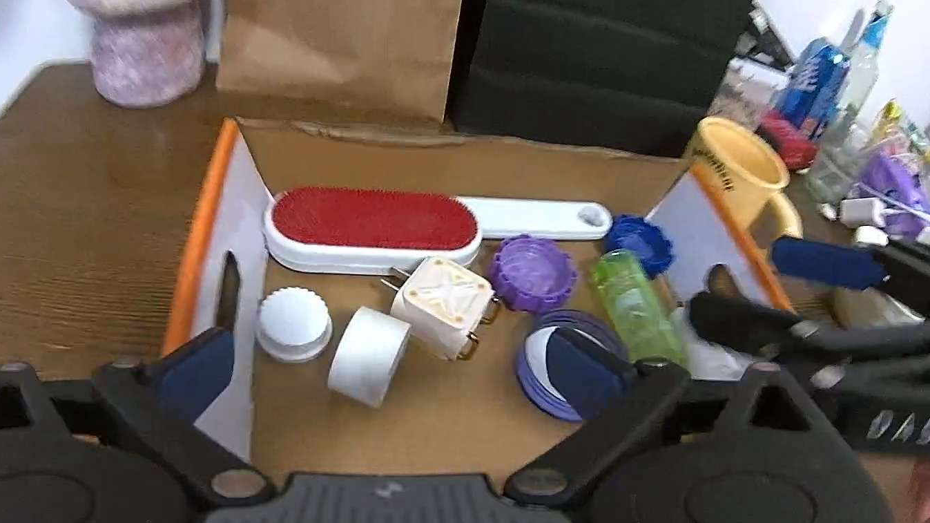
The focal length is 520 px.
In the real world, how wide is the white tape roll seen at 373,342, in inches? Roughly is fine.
roughly 1 in

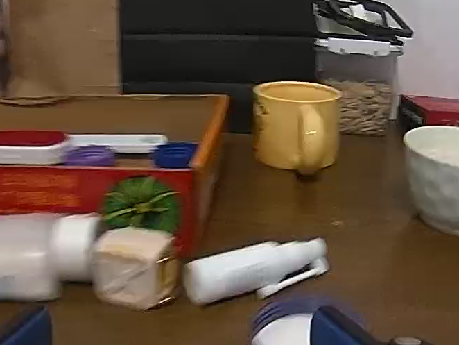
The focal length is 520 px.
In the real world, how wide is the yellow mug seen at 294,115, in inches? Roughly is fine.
roughly 4 in

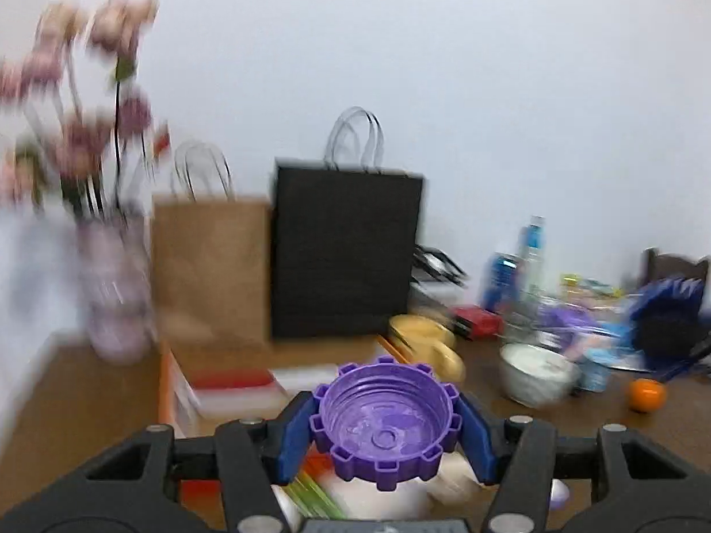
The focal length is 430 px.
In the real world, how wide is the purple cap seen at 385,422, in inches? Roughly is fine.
roughly 2 in

